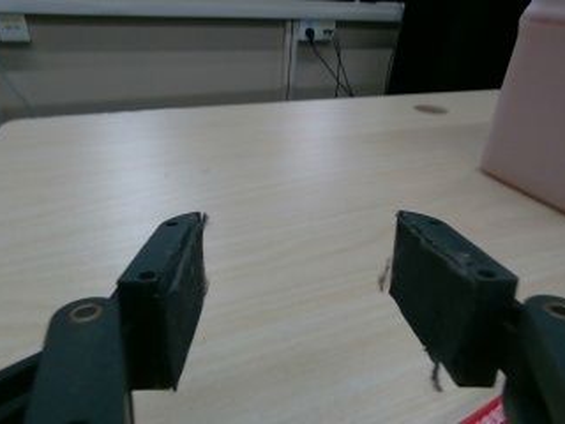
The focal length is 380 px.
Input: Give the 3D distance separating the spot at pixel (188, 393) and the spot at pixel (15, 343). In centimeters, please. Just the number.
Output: 8
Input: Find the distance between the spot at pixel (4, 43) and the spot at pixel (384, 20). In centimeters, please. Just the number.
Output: 141
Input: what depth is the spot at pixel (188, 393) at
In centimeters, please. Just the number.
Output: 15
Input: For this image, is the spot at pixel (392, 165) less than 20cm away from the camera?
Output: no
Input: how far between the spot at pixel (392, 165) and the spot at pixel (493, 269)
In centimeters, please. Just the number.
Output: 32
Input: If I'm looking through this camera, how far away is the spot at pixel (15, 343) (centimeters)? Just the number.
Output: 16
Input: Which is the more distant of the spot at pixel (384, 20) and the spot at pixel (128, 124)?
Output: spot at pixel (384, 20)
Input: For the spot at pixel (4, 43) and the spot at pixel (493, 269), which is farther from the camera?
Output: spot at pixel (4, 43)
